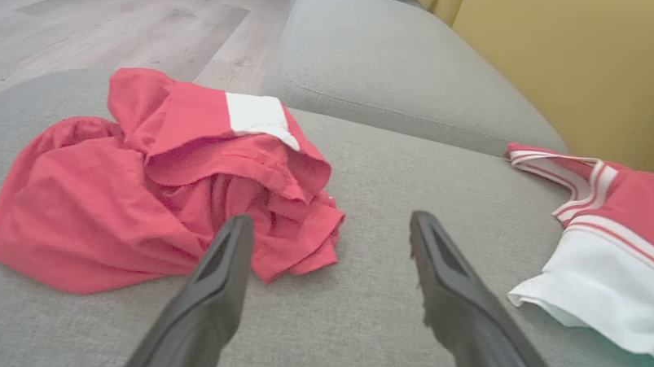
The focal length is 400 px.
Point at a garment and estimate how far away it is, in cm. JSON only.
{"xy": [124, 190], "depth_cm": 20.1}
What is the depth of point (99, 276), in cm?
19.8
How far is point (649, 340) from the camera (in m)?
0.239
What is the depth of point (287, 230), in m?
0.240
